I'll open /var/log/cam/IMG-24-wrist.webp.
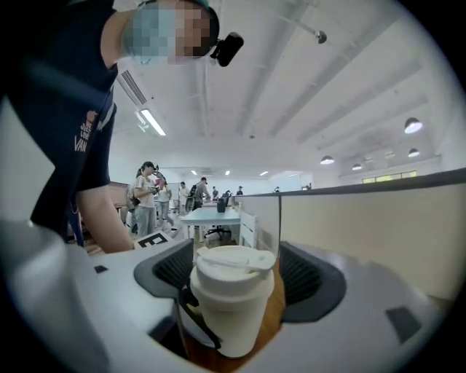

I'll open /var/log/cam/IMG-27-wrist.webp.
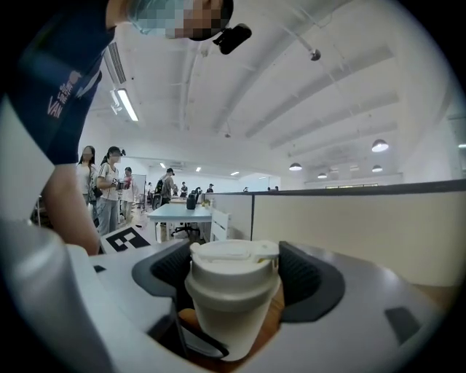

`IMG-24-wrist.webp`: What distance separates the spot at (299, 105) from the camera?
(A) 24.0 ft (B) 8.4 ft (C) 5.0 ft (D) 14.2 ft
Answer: B
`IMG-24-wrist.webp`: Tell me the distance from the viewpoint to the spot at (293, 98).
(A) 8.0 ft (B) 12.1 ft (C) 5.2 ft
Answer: A
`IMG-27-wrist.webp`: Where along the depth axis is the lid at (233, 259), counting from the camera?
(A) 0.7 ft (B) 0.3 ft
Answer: B
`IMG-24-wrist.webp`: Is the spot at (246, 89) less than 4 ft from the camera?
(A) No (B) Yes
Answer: A
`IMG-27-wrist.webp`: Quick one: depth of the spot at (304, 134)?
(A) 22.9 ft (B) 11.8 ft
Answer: B
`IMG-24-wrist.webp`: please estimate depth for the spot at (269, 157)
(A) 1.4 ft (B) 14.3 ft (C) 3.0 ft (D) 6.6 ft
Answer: B
